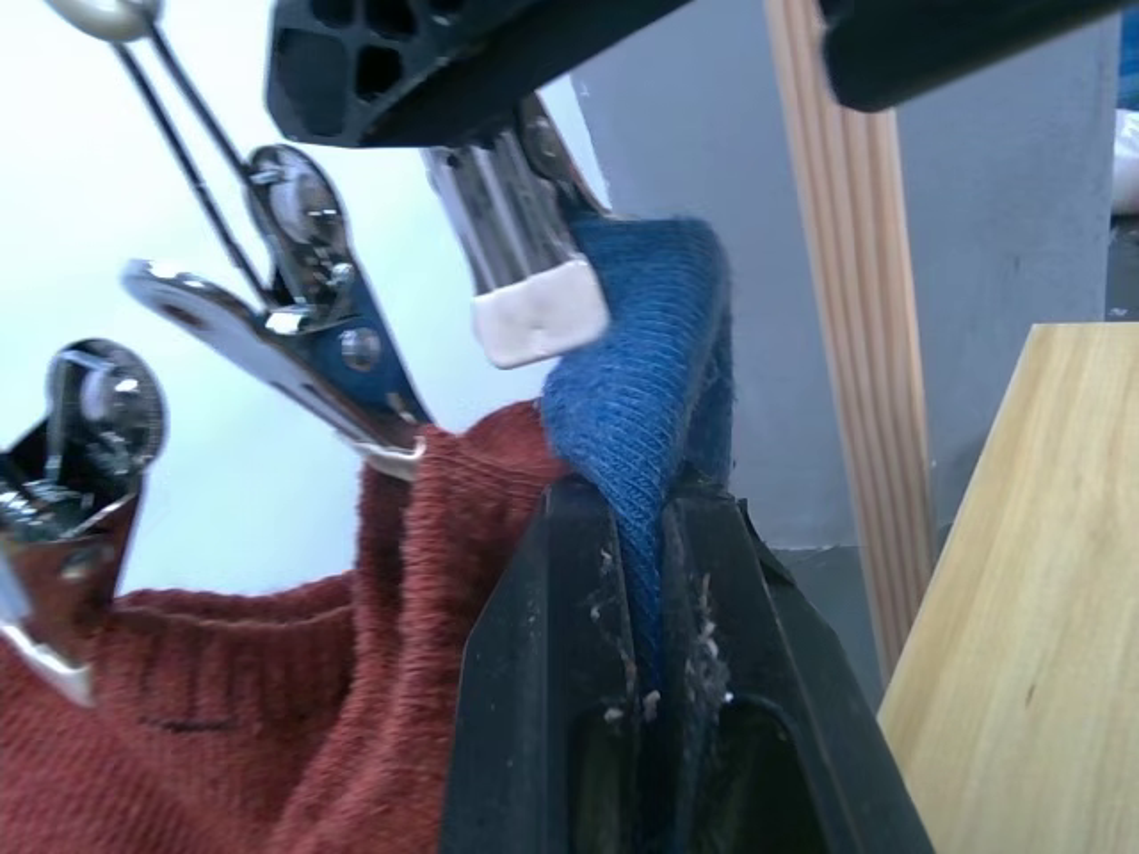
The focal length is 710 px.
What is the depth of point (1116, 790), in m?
0.208
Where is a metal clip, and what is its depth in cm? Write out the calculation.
Pixel: (508, 187)
Opposite edges: (499, 131), (564, 351)
Size in the image = √((564 - 499)² + (351 - 131)²) = 229 px
True size ≈ 3.0 cm
Depth = focal length · true size / size in the image = 710 · 3.0 / 229 = 9.3 cm
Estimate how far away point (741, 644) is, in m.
0.062
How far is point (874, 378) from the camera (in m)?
0.359
